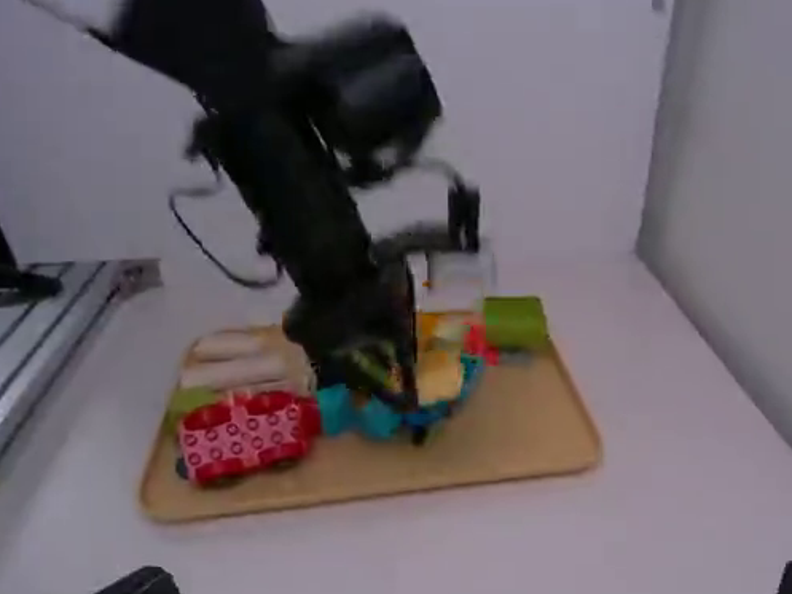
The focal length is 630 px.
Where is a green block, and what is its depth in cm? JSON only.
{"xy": [513, 319], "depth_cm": 63.9}
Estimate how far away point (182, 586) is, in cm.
42.9
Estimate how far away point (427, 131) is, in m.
0.38
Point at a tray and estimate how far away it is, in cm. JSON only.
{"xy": [525, 425], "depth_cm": 56.6}
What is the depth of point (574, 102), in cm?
73.6
